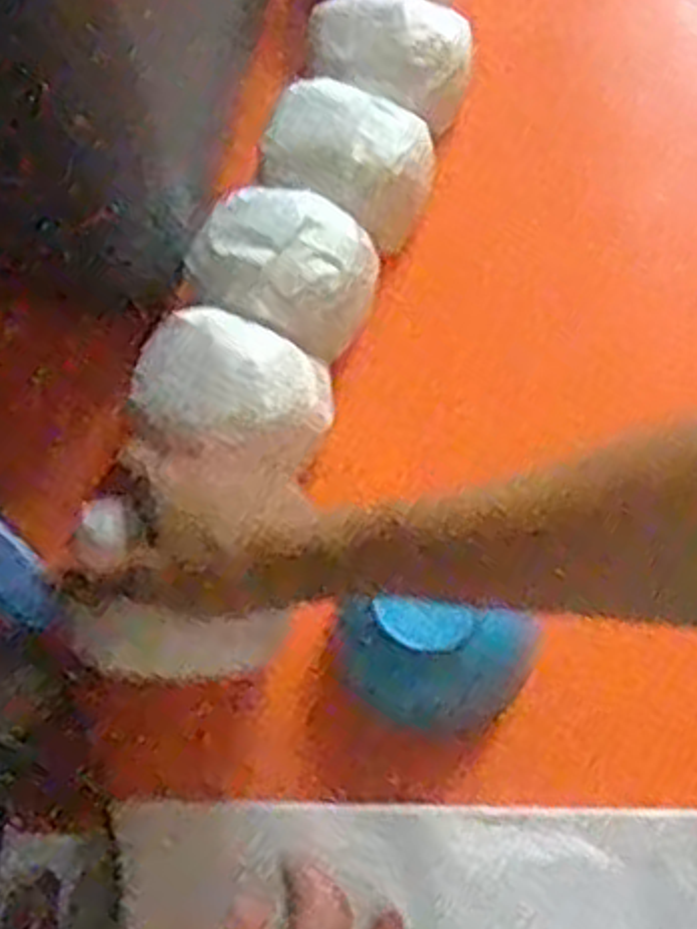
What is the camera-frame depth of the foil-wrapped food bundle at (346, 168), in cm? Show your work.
Edge pixels: (272, 111), (426, 204)
True size across the line of sight ≈ 9.0 cm
Apparent size = √((426 − 272)² + (204 − 111)²) = 180 px
Focal length ≈ 1290 px
Depth = focal length × true size ÷ apparent size = 1290 × 9.0 ÷ 180 = 64.5 cm
